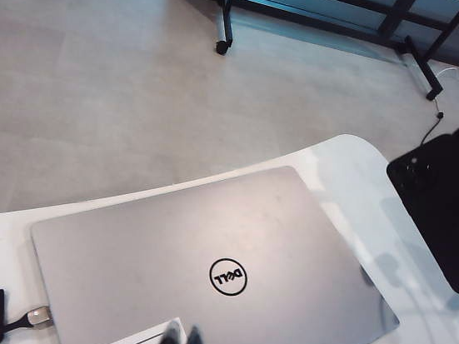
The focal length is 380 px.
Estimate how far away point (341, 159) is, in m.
0.58
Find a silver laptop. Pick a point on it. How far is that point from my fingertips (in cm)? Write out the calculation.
Where the fingertips would meet: pixel (182, 342), depth: about 9.5 cm
Silver laptop: pixel (241, 256), depth: about 40.2 cm
Forward = object depth - fingertip depth = 40.2 - 9.5 = 30.7 cm
Right of the fingertips: about 3.2 cm
Down from the fingertips: about 3.2 cm
Straight-line distance = sqrt(forward^2 + right^2 + down^2) = sqrt(30.7^2 + 3.2^2 + 3.2^2) = 31.0 cm
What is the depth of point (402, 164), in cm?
43.8
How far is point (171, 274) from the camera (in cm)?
36.7
